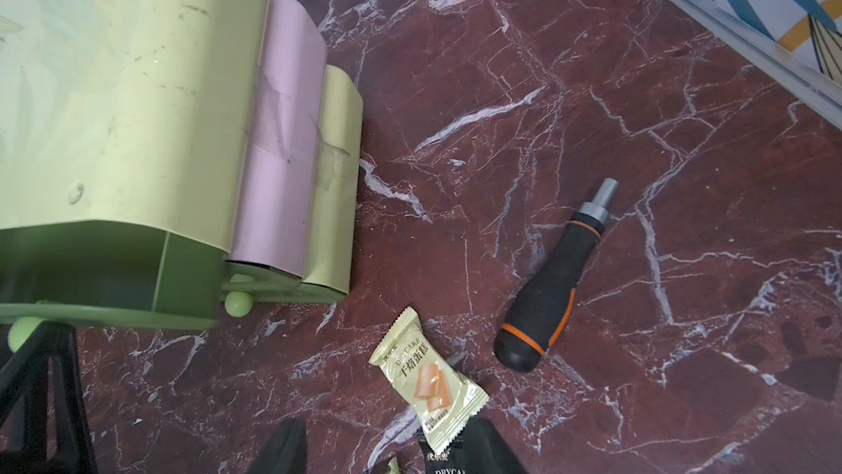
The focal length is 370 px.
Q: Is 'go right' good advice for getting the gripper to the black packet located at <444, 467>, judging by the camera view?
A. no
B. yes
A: B
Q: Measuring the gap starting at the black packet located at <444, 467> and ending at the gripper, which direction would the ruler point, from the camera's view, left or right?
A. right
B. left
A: B
